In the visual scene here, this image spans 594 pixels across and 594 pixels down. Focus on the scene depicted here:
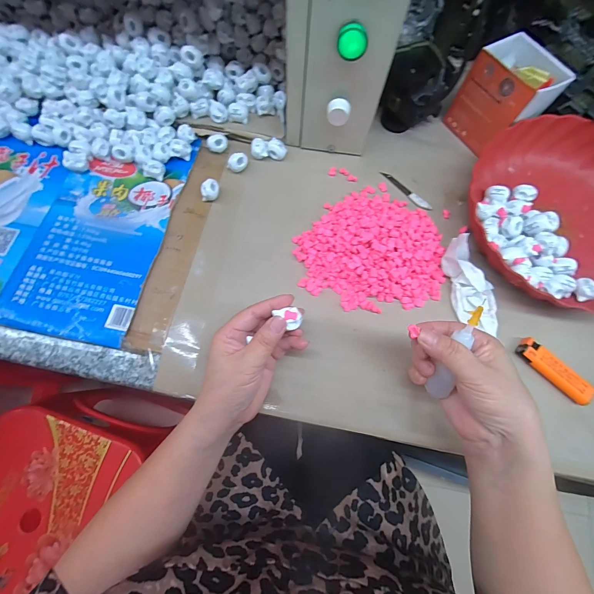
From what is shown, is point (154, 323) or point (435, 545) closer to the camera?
point (154, 323)

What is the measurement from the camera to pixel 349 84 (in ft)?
1.088

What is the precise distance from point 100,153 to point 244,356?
32.7cm

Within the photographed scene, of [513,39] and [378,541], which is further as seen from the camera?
[513,39]

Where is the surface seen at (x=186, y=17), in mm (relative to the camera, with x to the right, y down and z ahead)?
(-133, -338, 368)

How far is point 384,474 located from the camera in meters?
0.383

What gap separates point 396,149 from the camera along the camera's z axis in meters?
0.429

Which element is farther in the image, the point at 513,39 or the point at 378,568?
the point at 513,39

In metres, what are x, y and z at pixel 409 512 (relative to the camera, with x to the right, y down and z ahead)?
(0.141, 0.270, 0.381)

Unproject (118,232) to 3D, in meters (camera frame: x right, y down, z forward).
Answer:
(-0.210, -0.076, 0.357)

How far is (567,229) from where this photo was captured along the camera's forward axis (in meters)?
0.394

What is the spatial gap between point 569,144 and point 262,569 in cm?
58.0

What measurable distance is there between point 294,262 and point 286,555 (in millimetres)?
274

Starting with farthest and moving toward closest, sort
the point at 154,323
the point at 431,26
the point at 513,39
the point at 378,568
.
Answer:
1. the point at 431,26
2. the point at 513,39
3. the point at 154,323
4. the point at 378,568

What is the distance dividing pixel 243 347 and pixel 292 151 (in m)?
0.289

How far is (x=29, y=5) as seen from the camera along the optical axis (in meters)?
0.400

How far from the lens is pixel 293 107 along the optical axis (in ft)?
1.208

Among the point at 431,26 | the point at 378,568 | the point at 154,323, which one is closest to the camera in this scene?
the point at 378,568

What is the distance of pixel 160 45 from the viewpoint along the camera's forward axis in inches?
14.62

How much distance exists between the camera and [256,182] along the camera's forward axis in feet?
1.322

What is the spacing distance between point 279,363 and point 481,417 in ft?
0.610

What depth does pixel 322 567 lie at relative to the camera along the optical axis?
236 millimetres
